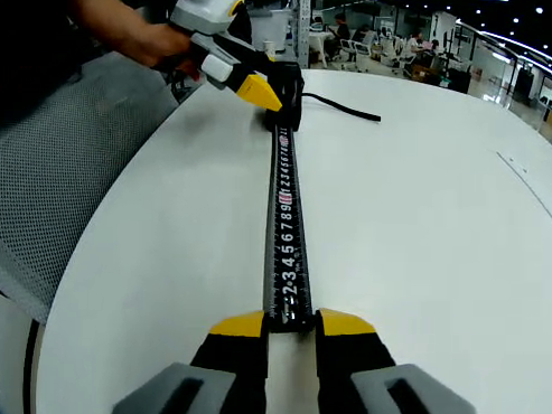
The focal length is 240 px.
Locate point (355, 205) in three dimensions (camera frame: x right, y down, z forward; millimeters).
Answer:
(68, -1, 196)

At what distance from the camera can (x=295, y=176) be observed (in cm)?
21.0

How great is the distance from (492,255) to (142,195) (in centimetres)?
34.2

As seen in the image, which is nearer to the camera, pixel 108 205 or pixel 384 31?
pixel 108 205

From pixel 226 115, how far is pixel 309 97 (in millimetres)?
158

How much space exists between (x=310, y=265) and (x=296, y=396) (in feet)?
0.288

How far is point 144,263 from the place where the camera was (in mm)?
160

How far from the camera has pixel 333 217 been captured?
0.615 feet

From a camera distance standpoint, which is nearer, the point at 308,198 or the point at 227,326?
the point at 227,326

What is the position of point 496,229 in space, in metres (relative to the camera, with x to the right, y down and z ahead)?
(0.223, 0.026, 0.162)

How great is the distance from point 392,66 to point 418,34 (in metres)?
1.322

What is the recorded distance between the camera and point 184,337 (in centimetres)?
12.1

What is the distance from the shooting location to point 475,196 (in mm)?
198

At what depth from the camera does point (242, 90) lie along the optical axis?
21.5 centimetres

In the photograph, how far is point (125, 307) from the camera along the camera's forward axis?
0.132 m

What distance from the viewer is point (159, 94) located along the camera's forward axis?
370 millimetres

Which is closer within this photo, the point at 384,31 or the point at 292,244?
the point at 292,244

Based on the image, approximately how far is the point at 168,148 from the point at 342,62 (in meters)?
4.860

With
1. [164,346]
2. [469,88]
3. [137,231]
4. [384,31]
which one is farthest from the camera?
[384,31]

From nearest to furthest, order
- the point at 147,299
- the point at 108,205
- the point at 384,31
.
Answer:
the point at 147,299 < the point at 108,205 < the point at 384,31

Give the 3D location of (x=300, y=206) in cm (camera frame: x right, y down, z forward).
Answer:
(1.9, 0.0, 18.2)

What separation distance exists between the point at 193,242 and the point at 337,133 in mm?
223

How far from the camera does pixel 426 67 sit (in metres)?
3.478
